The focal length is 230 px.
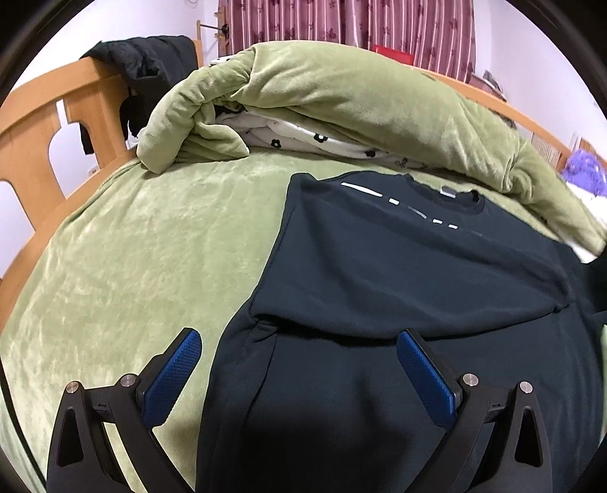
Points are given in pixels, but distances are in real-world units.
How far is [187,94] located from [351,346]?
0.490 m

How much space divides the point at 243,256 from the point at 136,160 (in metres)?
0.559

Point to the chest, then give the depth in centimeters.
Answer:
[398,266], 23.1 centimeters

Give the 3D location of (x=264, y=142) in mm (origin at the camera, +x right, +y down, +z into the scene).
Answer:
(-84, -288, 494)

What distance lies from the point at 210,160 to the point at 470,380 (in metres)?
0.559

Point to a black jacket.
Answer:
[140, 64]

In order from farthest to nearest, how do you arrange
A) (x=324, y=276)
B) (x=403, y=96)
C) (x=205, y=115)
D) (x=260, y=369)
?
(x=205, y=115), (x=403, y=96), (x=324, y=276), (x=260, y=369)

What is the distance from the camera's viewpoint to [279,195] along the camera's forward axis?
342 millimetres

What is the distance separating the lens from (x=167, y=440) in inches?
4.74

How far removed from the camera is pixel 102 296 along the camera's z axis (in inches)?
8.40

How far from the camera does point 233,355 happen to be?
16.5 centimetres

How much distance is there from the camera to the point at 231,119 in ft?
1.483

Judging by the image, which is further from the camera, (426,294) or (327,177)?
(327,177)

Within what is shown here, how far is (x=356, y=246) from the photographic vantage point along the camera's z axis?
0.777 ft

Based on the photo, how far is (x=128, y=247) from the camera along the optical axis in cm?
27.1

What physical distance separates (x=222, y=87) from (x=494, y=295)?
1.846ft

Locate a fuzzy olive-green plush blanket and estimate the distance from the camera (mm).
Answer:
(125,242), 279 mm

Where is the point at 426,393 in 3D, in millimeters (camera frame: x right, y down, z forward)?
(50, 51, 72)

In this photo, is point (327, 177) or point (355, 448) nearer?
point (355, 448)

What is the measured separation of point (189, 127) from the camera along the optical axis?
1.296 ft
